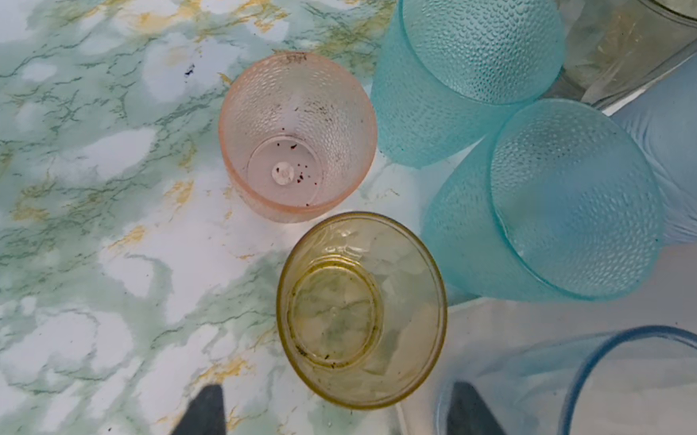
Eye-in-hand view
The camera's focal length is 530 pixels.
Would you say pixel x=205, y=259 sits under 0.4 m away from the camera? Yes
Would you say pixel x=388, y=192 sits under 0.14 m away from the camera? No
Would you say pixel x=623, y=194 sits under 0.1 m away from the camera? No
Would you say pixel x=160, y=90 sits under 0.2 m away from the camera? No
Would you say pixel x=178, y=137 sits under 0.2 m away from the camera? No
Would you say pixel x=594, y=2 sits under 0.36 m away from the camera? Yes
